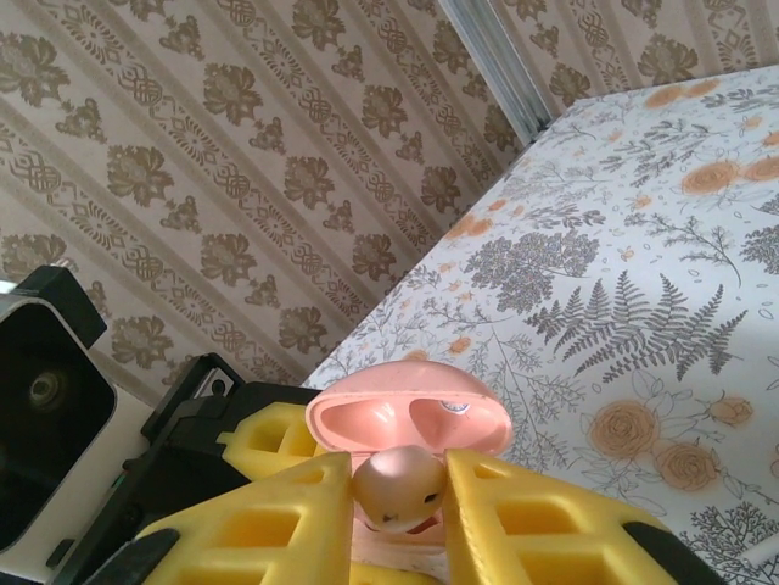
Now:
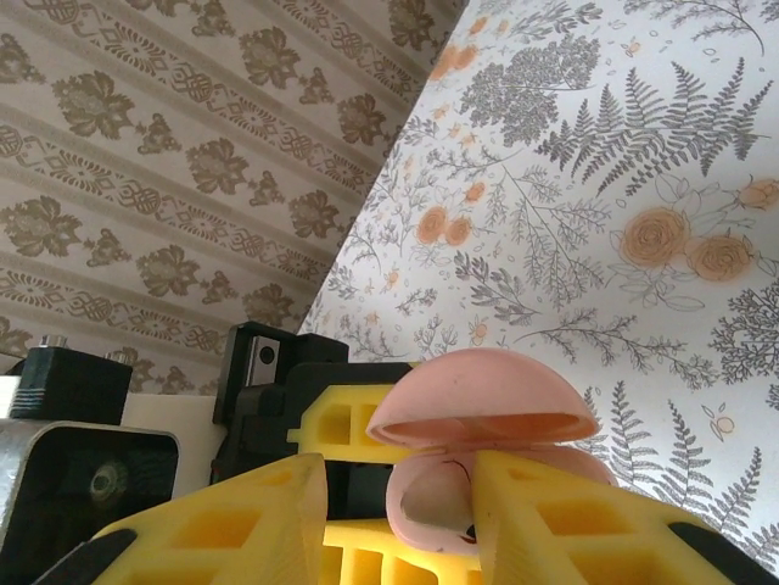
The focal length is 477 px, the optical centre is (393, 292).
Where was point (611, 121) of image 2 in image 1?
[599, 310]
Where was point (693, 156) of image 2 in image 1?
[670, 360]
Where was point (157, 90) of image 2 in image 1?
[199, 178]
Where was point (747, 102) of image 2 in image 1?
[724, 324]
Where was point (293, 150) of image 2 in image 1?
[303, 264]
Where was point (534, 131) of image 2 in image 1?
[528, 303]
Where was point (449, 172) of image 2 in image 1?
[441, 321]
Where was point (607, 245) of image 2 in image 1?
[577, 426]
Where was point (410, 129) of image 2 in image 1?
[415, 275]
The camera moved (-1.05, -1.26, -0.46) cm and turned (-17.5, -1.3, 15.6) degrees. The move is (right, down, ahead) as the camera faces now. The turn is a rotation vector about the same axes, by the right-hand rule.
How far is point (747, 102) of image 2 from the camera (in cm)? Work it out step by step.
Same point in image 1: (724, 324)
Lens distortion: small
Corrected for the turn = (724, 324) rotated by (17.5, 1.3, -15.6) degrees = (735, 77)
Parallax in y = 77 - 102 = -25 px
Pixels from centre = 77 - 292 = -215 px
Depth = (focal length * move down - pixels from centre * move ahead) / parallax = (477 * (-1.26) - (-215) * (-0.46)) / (-25) = (-601.02 - 98.9) / (-25) = -699.92 / (-25) = 28.0 cm
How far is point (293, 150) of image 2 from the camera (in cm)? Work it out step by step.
Same point in image 1: (303, 264)
Lens distortion: small
Corrected for the turn = (303, 264) rotated by (17.5, 1.3, -15.6) degrees = (284, 139)
Parallax in y = 139 - 150 = -11 px
Pixels from centre = 139 - 292 = -153 px
Depth = (focal length * move down - pixels from centre * move ahead) / parallax = (477 * (-1.26) - (-153) * (-0.46)) / (-11) = (-601.02 - 70.38) / (-11) = -671.4 / (-11) = 61.0 cm
